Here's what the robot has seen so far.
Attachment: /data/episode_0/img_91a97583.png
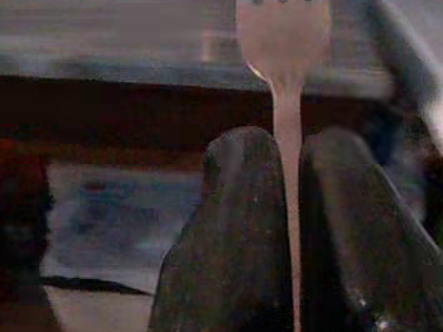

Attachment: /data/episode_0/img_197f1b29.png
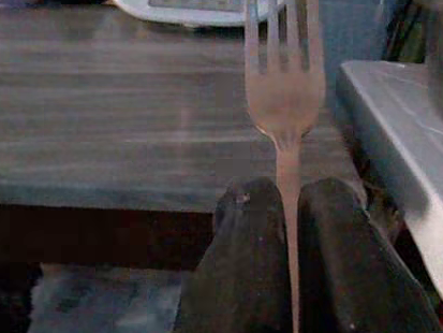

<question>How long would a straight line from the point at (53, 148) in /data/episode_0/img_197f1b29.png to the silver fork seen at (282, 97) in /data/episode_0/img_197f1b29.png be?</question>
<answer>Around 21.0 cm</answer>
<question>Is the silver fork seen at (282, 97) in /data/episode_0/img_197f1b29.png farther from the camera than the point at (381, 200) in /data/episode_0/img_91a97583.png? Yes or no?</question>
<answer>Yes</answer>
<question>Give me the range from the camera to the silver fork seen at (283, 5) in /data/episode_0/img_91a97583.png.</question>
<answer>Around 12.5 cm</answer>
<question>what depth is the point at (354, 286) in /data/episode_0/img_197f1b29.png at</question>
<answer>Around 6.0 cm</answer>
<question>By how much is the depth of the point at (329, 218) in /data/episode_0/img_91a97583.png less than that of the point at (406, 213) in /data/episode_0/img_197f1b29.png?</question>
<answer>21.5 cm</answer>
